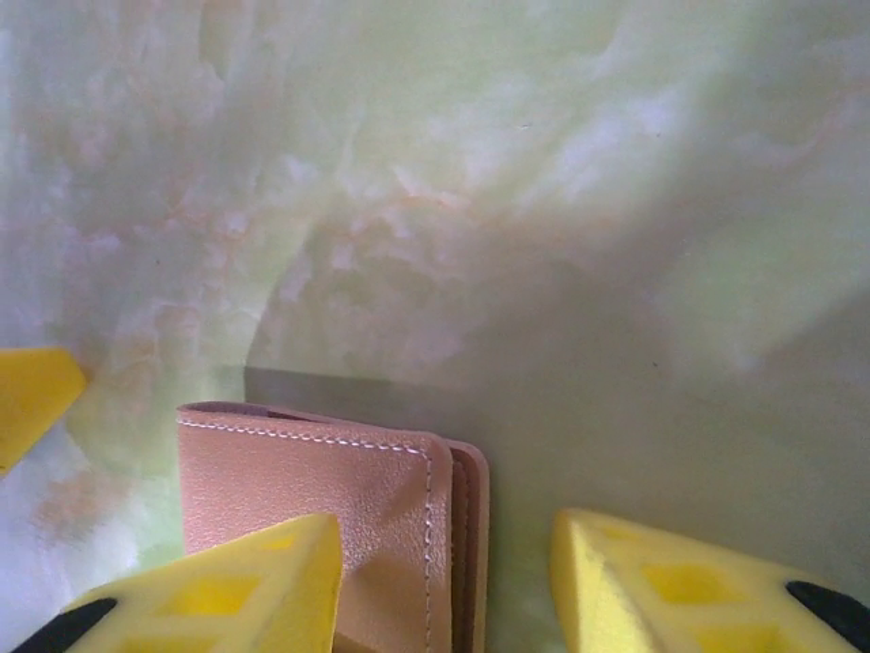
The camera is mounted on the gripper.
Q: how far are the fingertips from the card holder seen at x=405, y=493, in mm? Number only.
11
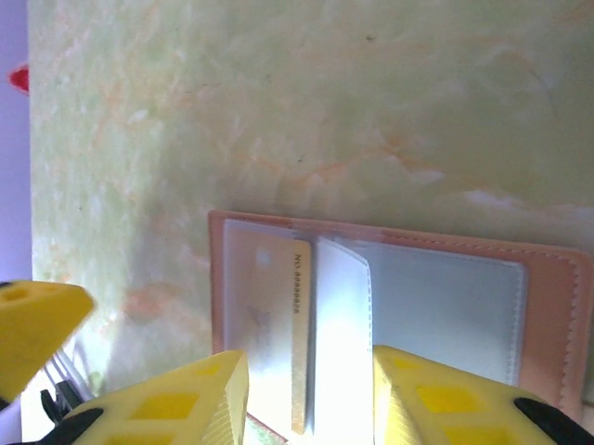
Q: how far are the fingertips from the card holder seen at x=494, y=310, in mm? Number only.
60
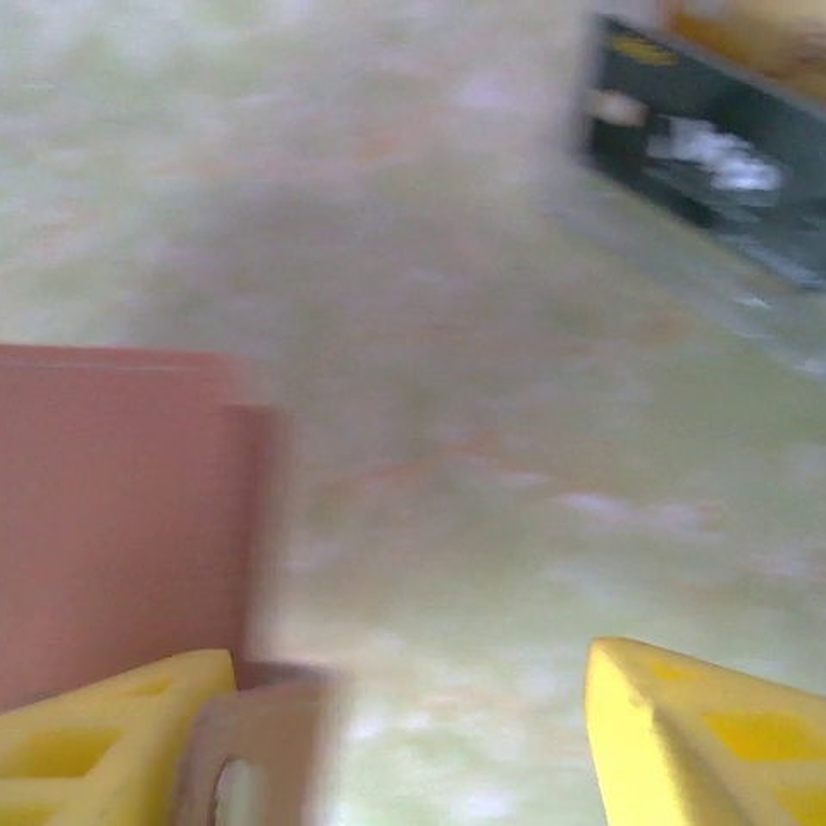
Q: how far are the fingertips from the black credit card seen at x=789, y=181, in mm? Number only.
154
